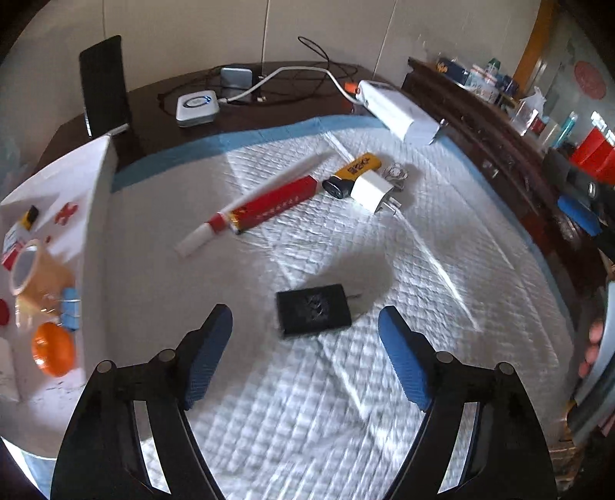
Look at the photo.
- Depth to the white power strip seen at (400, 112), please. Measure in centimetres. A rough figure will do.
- Looks like 27 centimetres.
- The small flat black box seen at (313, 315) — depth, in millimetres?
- 132 millimetres or so.
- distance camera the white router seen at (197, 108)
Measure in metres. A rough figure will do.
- About 0.25 metres from the camera.
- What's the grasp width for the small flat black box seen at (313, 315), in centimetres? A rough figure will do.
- Just about 3 centimetres.
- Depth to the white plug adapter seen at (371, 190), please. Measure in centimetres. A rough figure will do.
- It's roughly 19 centimetres from the lens.
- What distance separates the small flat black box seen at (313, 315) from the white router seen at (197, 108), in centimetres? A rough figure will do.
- I'd say 30 centimetres.
